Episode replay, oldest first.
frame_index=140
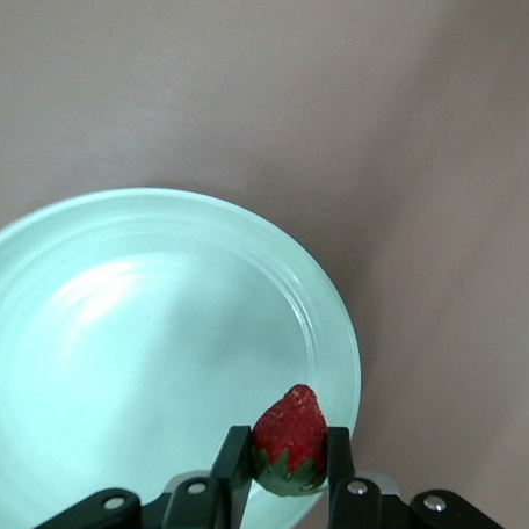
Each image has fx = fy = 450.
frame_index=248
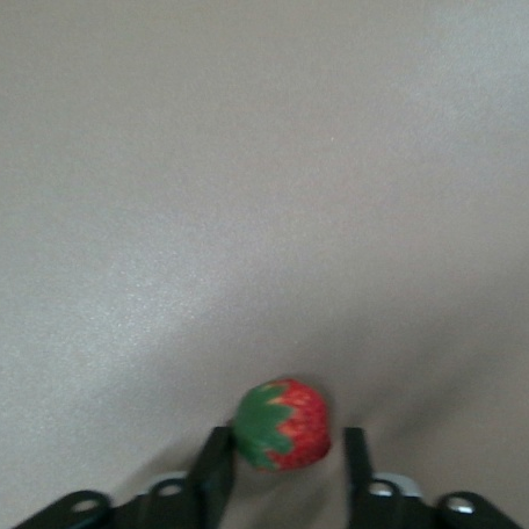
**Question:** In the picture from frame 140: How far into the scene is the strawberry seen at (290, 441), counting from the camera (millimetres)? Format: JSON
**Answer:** {"result_mm": 147}

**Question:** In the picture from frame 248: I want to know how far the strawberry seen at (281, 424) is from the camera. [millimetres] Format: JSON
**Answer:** {"result_mm": 143}

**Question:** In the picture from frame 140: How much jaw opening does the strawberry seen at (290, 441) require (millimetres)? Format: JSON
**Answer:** {"result_mm": 25}

